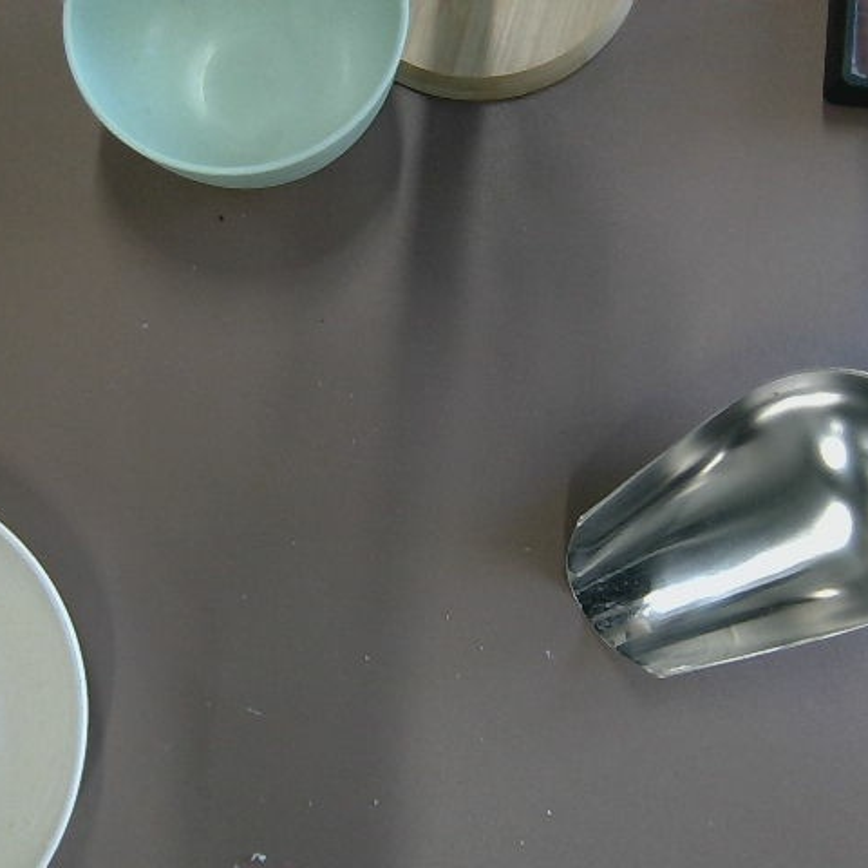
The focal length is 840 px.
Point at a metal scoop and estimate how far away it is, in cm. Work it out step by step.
Pixel: (805, 514)
Endpoints: (755, 391), (817, 636)
Size in the image = √((817 - 755)² + (636 - 391)²) = 253 px
True size ≈ 9.7 cm
Distance = focal length × true size / size in the image = 840 × 9.7 / 253 = 32.2 cm
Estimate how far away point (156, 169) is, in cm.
37.7
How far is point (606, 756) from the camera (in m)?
0.341
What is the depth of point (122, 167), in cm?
37.8
